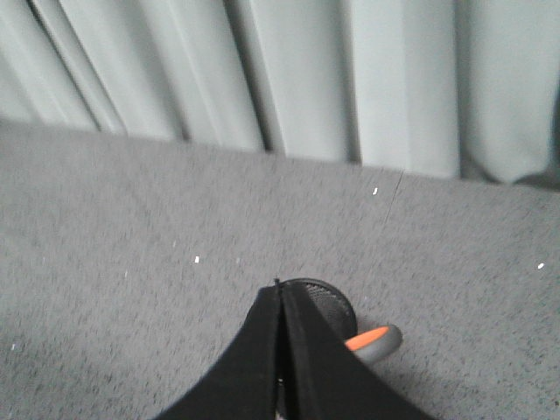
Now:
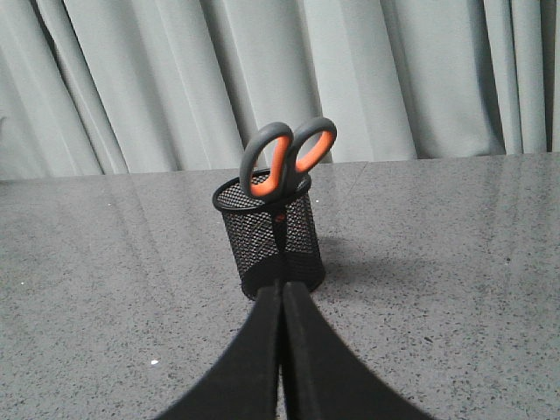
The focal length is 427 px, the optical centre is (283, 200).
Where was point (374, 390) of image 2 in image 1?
on the gripper
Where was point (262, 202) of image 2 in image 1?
hidden
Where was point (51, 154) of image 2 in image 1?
[37, 101]
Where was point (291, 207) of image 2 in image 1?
hidden
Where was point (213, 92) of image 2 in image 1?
[225, 70]
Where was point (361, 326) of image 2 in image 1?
out of view
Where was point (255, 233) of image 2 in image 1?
hidden
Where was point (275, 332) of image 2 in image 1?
on the gripper
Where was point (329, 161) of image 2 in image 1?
[359, 161]
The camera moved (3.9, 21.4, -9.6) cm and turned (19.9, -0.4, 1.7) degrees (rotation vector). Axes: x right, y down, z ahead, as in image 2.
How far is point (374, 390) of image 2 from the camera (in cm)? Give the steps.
Same point in image 1: it moves with the camera, so can't triangulate
Estimated depth ≈ 6.7 cm
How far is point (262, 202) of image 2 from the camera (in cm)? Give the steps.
Same point in image 1: hidden, so can't triangulate
Estimated depth ≈ 34.4 cm
